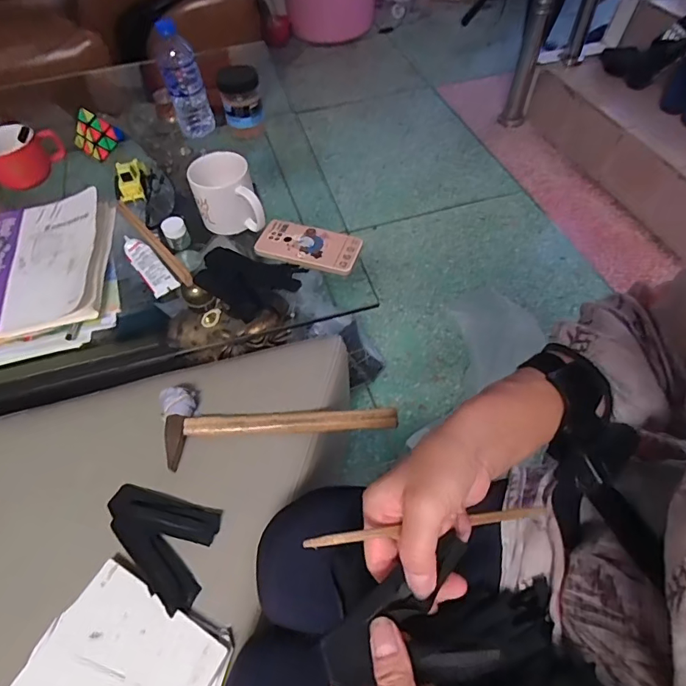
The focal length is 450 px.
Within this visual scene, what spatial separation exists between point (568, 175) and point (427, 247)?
2.044 feet

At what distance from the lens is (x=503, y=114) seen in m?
1.73

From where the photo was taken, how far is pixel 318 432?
22.70 inches

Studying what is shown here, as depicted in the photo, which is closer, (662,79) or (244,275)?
(244,275)

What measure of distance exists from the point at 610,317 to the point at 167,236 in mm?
597

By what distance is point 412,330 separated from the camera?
1.13m

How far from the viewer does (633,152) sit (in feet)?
4.40

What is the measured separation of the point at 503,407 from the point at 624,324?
121 mm

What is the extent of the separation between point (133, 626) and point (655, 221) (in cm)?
153.3

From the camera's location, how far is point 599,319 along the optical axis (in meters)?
0.36

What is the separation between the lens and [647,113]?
1.36 m

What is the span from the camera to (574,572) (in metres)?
0.37

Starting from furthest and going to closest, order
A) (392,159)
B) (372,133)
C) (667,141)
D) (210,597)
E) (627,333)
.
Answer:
(372,133) → (392,159) → (667,141) → (210,597) → (627,333)

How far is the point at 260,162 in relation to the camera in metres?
1.38

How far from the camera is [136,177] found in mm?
757

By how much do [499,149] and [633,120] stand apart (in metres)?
0.43

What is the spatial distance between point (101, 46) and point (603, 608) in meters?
1.79

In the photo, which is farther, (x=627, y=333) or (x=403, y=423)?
(x=403, y=423)

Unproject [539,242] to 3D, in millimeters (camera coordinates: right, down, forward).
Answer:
(555, -282, 1282)

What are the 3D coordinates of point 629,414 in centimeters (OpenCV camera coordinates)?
(21.6, 5.4, 34.5)

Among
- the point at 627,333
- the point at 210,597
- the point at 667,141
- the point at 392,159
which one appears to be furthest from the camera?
the point at 392,159

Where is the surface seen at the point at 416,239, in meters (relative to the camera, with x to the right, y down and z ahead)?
(0.214, -0.303, 1.330)

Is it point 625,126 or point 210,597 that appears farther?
point 625,126
